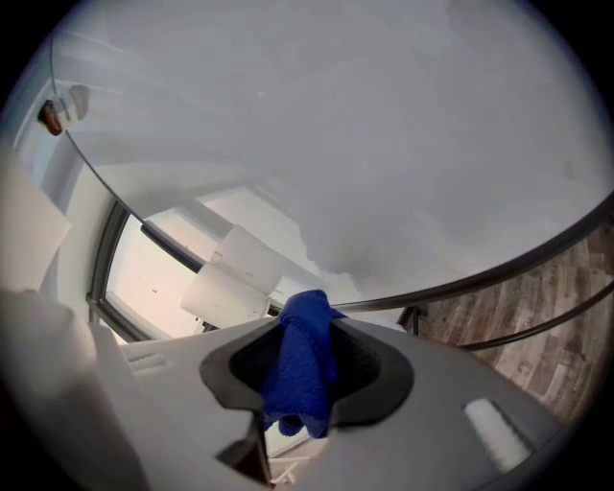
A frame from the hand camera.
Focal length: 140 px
**Measure the straight-line distance from the surface at 255,315 to the surface at 225,302. Round it. Don't use digits.**
four centimetres

**distance camera the surface at 255,315
Round it. Don't use digits.**
seventeen centimetres

**What's the distance to the surface at 244,309 from the camera position? Round it. Don't use digits.**
seventeen centimetres

